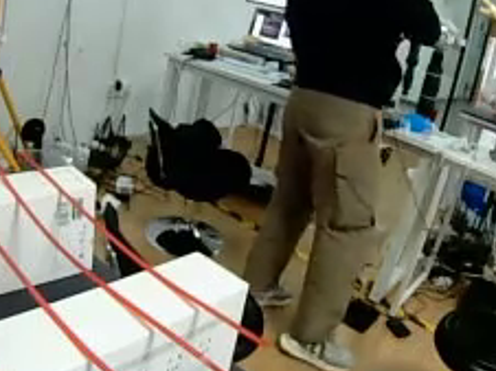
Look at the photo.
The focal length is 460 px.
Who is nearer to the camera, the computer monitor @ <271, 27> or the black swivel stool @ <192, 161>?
The black swivel stool
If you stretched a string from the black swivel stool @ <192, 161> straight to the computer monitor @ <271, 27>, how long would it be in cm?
109.2 cm
